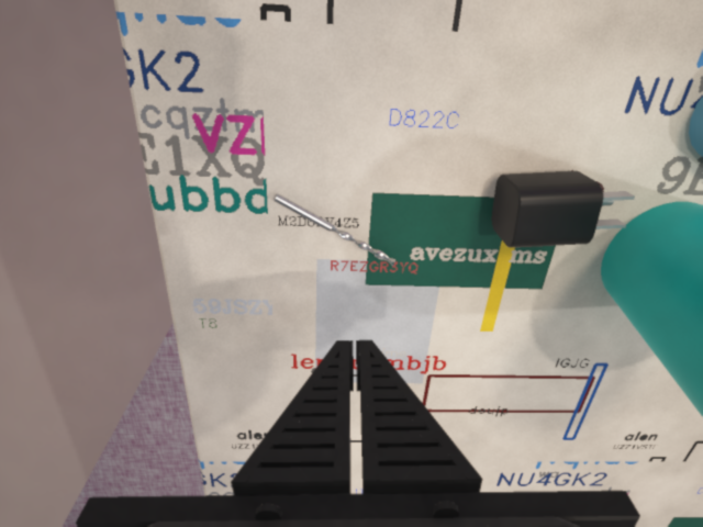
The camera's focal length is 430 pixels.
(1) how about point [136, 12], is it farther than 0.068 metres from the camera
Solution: Yes.
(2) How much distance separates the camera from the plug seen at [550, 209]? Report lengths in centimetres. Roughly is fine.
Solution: Around 17 centimetres.
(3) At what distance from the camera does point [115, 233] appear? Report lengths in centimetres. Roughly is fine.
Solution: Around 69 centimetres.
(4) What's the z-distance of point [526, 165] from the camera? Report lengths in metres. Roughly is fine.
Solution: Around 0.19 metres.
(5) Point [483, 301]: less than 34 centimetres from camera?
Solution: Yes.
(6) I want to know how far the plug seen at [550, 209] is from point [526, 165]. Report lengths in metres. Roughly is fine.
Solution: Around 0.03 metres.
